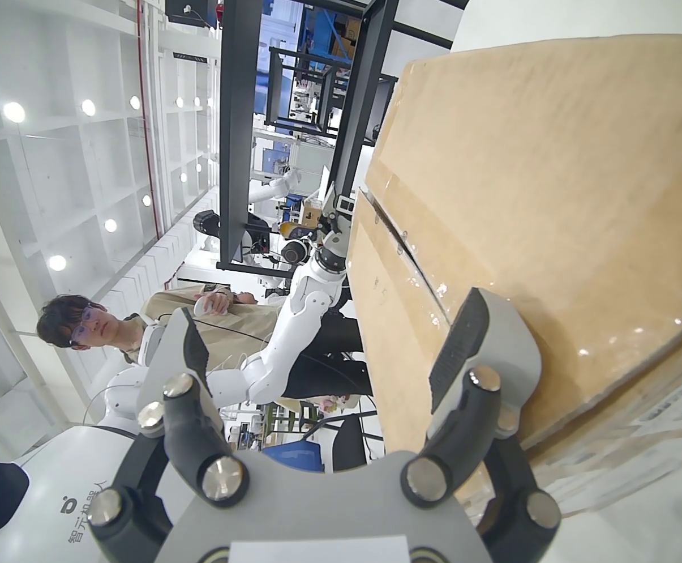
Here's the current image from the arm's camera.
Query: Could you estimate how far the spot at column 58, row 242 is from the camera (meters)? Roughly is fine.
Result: The spot at column 58, row 242 sits about 3.45 m away.
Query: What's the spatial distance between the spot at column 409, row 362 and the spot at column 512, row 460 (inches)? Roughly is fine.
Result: My estimate is 4 in.
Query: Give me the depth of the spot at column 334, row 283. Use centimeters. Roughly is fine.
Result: It's 54 cm away.
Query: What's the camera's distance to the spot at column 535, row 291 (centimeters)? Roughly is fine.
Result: 9 cm, roughly.
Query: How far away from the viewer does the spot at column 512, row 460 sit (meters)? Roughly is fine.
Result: Close to 0.07 m.
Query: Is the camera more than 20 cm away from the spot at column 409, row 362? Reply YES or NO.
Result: NO
